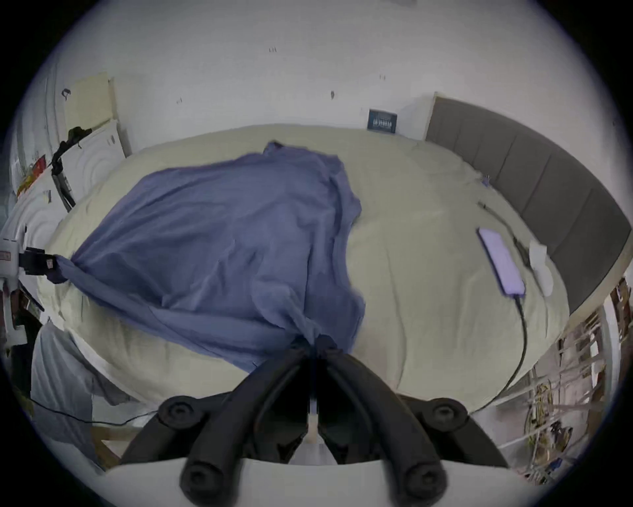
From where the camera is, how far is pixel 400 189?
41.3 cm

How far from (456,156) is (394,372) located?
2.977ft

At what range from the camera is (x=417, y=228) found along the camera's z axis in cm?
31.9

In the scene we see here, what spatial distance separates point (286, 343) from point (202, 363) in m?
0.098

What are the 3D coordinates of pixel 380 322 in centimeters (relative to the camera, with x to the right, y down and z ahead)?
(7.5, 8.0, 20.2)

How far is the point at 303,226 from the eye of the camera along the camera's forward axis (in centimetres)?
29.2

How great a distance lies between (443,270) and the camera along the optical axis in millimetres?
259

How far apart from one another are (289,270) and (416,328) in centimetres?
17.5

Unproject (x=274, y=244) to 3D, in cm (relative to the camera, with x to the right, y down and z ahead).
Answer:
(-6.0, -1.3, 26.2)

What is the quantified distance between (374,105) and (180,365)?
130.3cm

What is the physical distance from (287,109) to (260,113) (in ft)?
0.526

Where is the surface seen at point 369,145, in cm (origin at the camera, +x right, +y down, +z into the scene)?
(22.0, -45.0, 67.4)

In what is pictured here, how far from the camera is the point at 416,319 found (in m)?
0.204

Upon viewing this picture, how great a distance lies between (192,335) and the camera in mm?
163

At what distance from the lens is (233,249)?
0.257m

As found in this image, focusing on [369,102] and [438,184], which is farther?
[369,102]

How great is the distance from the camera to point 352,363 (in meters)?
0.074

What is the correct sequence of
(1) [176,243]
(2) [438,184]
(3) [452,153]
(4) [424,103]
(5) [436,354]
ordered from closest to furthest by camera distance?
(5) [436,354] → (1) [176,243] → (2) [438,184] → (3) [452,153] → (4) [424,103]

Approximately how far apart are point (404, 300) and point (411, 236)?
0.442 ft

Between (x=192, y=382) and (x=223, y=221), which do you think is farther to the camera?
(x=223, y=221)

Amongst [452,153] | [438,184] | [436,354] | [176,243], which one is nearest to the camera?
[436,354]

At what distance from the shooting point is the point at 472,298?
22.4 cm

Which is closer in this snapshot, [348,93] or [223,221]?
[223,221]
